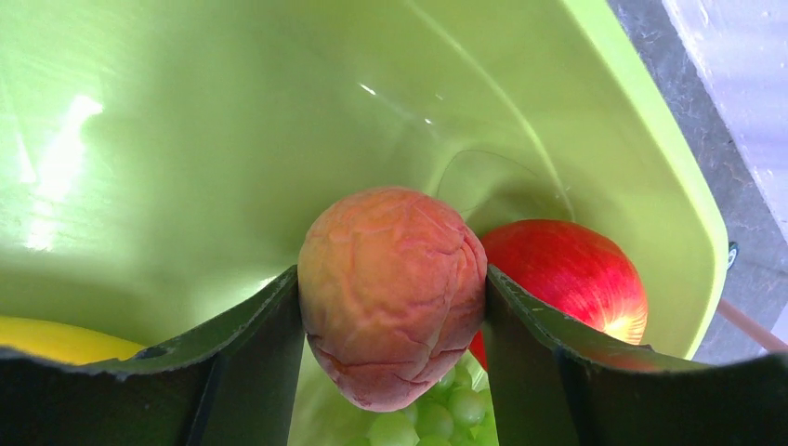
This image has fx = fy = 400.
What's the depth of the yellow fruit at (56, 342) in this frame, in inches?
4.6 in.
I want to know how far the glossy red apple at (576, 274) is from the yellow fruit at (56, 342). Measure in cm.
17.1 cm.
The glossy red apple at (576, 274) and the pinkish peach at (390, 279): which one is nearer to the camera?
The pinkish peach.
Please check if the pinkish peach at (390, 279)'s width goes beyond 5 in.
No.
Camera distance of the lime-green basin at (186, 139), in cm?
12.5 cm.
